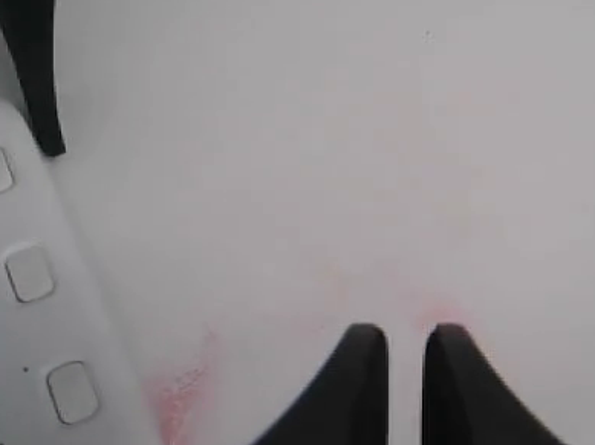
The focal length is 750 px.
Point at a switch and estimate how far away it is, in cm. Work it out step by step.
Position in the image: (72, 392)
Edges: (61, 365), (83, 421)
Size in the image = √((83 - 61)² + (421 - 365)²) = 60 px
Actual size ≈ 1.8 cm
Distance from the camera = focal length × actual size / size in the image = 750 × 1.8 / 60 = 22.5 cm
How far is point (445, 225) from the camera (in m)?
0.304
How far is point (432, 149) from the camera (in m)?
0.319
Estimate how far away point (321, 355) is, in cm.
27.4
